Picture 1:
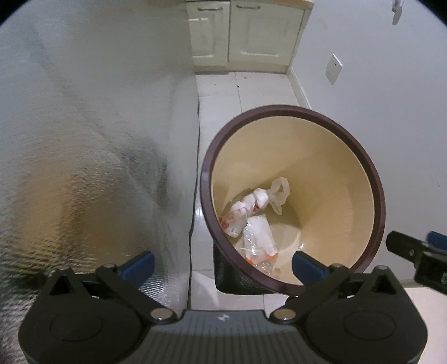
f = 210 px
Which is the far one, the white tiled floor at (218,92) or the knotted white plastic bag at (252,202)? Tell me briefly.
That would be the white tiled floor.

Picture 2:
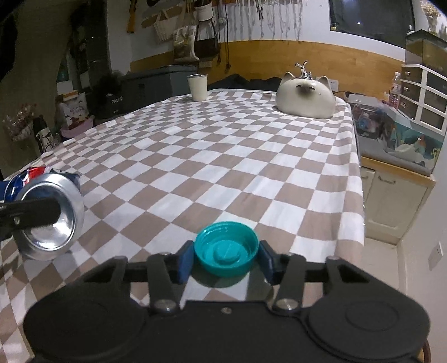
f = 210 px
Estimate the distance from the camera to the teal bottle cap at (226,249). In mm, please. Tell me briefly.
Its depth is about 146 millimeters.

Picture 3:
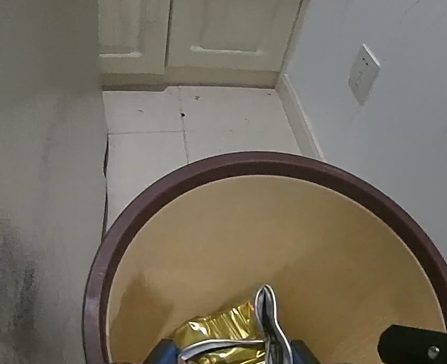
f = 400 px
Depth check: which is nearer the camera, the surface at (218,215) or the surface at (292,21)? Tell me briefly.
The surface at (218,215) sits closer.

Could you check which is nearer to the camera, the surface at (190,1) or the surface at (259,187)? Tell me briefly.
Closer: the surface at (259,187)

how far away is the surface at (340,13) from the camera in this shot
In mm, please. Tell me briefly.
Maybe 868 millimeters.

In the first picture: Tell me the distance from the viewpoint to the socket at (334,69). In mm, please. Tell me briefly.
The camera is 591 millimeters from the socket at (334,69).

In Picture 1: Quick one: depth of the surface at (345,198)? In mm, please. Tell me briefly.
310 millimeters or so.

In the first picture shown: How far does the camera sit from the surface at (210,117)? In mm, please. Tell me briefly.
Roughly 897 millimeters.

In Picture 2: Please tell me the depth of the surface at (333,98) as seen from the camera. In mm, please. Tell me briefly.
Estimated at 487 millimeters.

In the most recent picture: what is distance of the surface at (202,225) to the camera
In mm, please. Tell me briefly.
It's roughly 299 millimeters from the lens.

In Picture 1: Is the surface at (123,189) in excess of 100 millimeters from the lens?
Yes.

